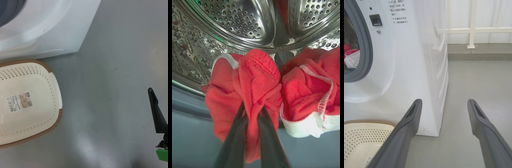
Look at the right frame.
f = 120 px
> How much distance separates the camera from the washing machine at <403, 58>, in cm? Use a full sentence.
The depth of the washing machine at <403, 58> is 26.0 cm.
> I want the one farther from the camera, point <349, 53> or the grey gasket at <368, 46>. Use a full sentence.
Of point <349, 53> and the grey gasket at <368, 46>, the camera is farther from point <349, 53>.
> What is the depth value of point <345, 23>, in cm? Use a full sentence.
The camera sees point <345, 23> at a depth of 59.6 cm.
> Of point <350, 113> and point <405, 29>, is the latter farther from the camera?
No.
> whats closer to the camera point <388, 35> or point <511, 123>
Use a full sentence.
Out of point <388, 35> and point <511, 123>, closest to the camera is point <388, 35>.
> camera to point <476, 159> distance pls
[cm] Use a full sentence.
Relative to the camera, point <476, 159> sits at a depth of 39.8 cm.
